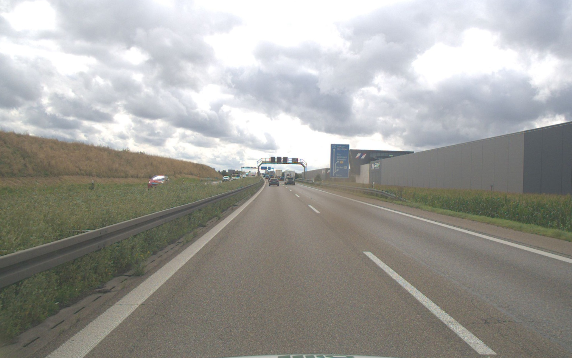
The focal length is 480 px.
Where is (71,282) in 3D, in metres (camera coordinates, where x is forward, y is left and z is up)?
(6.13, 2.79, -1.29)

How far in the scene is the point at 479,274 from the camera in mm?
7995

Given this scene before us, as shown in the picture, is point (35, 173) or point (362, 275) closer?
point (362, 275)

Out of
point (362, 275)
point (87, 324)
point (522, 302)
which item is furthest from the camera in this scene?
point (362, 275)

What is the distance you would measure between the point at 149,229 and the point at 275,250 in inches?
104

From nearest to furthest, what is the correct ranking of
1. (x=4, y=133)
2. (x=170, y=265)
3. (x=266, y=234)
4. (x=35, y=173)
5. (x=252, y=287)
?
(x=252, y=287), (x=170, y=265), (x=266, y=234), (x=35, y=173), (x=4, y=133)

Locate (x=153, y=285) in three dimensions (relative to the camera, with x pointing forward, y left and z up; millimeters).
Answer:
(6910, 1975, -1500)

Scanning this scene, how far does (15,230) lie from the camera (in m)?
5.37

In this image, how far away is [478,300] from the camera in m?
6.11

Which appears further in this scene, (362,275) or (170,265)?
(170,265)

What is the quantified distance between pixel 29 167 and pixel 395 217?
3863cm

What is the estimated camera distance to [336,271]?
25.9 ft

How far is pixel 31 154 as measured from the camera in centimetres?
4811

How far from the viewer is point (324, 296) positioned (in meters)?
6.30

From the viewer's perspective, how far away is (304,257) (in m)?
9.45

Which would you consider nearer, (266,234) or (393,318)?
(393,318)

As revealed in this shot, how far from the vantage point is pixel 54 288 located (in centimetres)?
562

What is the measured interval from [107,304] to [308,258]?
4260mm

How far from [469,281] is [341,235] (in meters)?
5.99

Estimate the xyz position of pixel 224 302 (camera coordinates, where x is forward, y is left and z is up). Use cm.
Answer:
(597, 82, -150)

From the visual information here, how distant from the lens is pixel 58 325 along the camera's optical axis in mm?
5219

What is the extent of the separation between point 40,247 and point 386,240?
876 cm

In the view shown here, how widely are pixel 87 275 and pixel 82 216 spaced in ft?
3.83
